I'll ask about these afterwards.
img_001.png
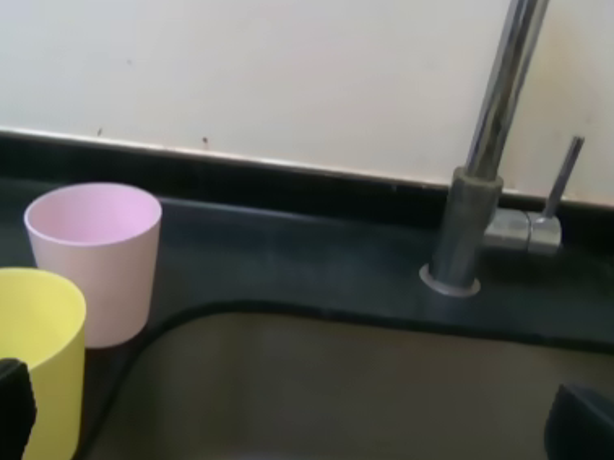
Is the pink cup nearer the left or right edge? left
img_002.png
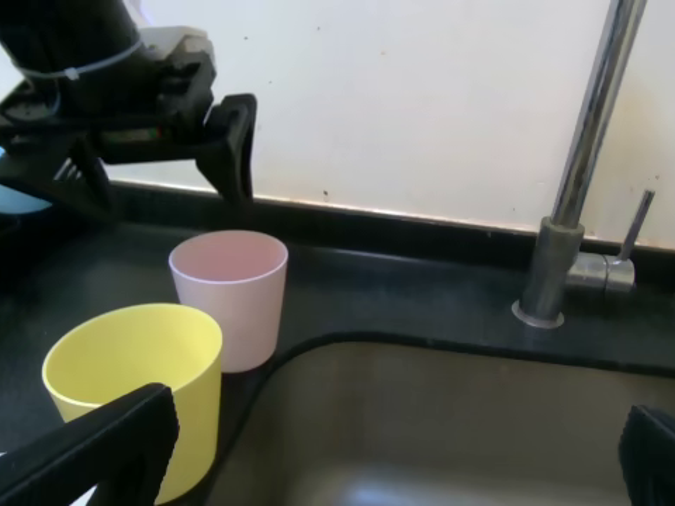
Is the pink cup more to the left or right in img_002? left
